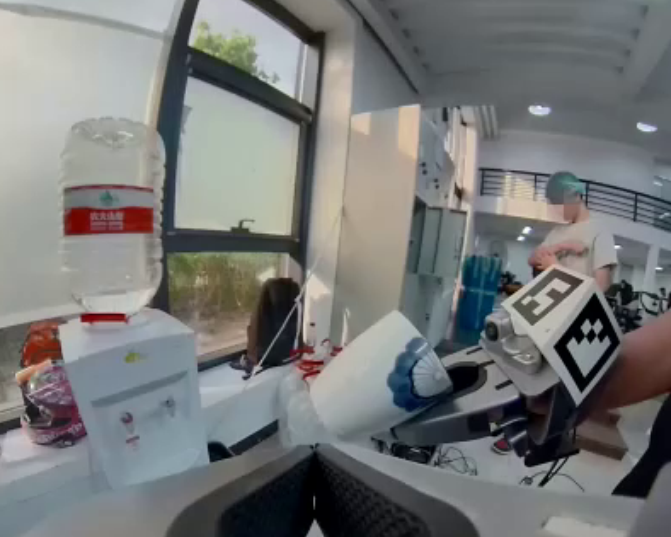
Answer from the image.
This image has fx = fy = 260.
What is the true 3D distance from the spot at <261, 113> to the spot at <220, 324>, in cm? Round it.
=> Roughly 124 cm
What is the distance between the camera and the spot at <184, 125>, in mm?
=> Roughly 1014 mm
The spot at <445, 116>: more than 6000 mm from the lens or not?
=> No
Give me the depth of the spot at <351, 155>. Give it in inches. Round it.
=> Roughly 59 in
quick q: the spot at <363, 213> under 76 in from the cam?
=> Yes
